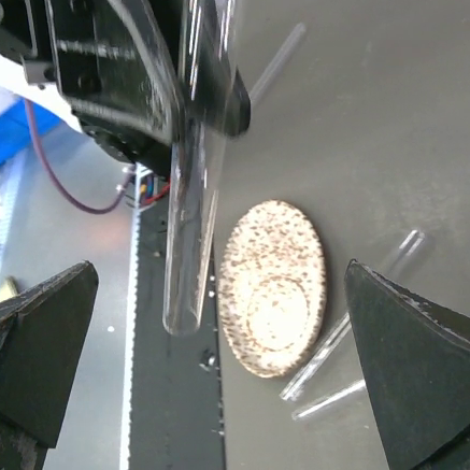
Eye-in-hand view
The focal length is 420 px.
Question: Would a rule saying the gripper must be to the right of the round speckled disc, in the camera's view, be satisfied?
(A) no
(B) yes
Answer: A

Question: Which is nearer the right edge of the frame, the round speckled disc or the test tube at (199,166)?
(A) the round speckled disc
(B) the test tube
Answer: A

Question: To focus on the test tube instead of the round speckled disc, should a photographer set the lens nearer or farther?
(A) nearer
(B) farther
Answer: A

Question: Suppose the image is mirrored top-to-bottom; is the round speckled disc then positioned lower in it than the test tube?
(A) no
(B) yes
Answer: A

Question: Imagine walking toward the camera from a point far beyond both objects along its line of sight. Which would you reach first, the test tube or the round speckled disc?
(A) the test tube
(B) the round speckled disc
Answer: B

